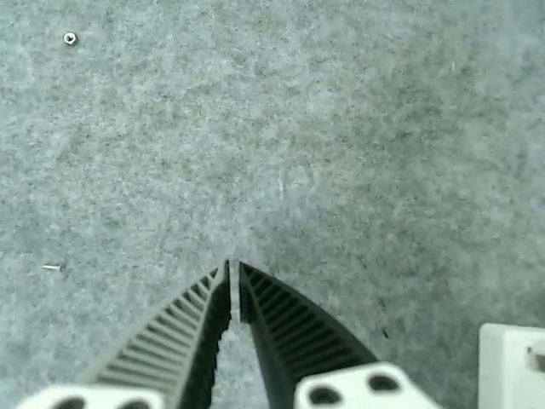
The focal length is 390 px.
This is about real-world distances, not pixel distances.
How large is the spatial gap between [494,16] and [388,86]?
0.185ft

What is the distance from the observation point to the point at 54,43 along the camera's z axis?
0.577 ft

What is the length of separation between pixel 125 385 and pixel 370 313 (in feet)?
0.384

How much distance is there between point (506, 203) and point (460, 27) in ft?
0.261

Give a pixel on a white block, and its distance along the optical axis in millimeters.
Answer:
[511,366], 145 millimeters

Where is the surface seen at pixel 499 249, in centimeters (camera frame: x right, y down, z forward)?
(10.1, 2.0, 16.6)

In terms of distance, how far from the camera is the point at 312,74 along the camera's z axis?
6.78 inches

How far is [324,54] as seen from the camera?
0.565 ft

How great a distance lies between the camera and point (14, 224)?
170 mm

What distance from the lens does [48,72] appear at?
0.574 ft

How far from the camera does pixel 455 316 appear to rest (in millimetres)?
165

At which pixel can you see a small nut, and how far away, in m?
(70, 37), 0.176 m

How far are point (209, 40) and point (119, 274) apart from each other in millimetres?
111

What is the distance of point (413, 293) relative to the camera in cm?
16.6

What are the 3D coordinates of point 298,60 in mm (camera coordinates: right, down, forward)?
(16, -63, 172)

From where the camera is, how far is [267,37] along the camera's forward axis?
0.174 metres

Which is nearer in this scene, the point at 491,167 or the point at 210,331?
the point at 210,331

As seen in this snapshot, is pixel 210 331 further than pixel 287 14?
No

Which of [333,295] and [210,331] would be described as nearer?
[210,331]
